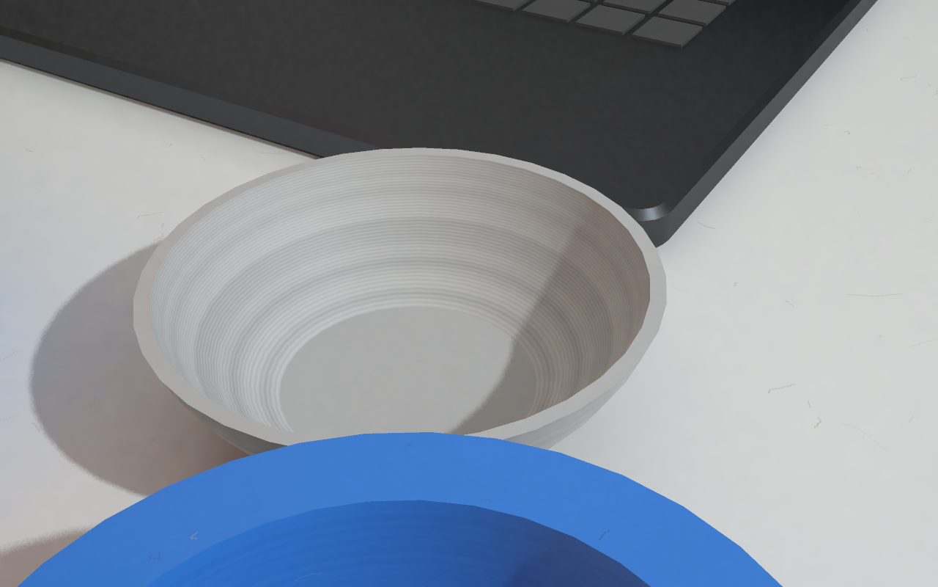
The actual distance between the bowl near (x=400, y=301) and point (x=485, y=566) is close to 11.0 cm.
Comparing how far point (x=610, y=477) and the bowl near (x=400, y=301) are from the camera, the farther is the bowl near (x=400, y=301).
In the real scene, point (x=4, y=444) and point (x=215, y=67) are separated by 14.7 cm, point to point.
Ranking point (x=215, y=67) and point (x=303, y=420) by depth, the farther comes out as point (x=215, y=67).
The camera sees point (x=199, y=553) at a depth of 13.9 cm.
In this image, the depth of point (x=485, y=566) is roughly 15.0 cm.
